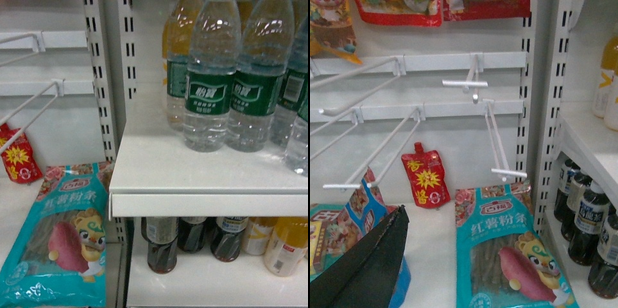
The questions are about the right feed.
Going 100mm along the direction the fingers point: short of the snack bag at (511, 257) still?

yes

